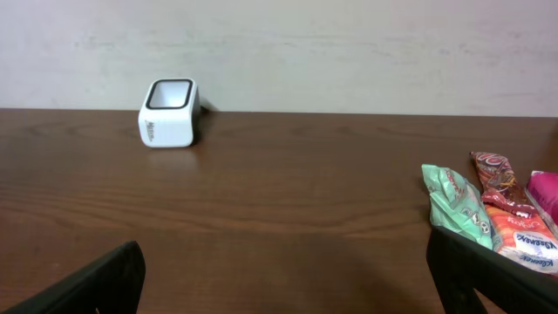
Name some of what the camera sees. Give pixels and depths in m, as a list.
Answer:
- scanner (168, 111): 0.453 m
- pale wall (279, 44): 0.529 m
- mint packet (458, 209): 0.290 m

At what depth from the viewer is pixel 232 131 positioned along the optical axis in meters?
0.538

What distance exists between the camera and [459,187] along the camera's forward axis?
31.4 centimetres

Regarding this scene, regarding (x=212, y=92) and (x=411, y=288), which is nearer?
(x=411, y=288)

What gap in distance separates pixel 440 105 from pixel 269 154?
378mm

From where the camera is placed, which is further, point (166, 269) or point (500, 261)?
point (166, 269)

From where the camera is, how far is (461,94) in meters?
0.560

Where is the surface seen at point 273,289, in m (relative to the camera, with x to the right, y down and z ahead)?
(-0.003, 0.124, 0.262)

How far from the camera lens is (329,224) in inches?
13.10

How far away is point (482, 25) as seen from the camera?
49.5cm

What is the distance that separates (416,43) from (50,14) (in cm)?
68.5

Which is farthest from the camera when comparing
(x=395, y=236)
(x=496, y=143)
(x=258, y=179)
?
(x=496, y=143)

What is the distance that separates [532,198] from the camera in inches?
12.76

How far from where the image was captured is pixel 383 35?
0.512m

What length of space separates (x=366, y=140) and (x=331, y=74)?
0.151 m

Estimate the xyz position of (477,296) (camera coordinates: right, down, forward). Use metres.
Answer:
(0.057, 0.040, 0.080)

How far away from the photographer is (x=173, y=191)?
1.260 feet
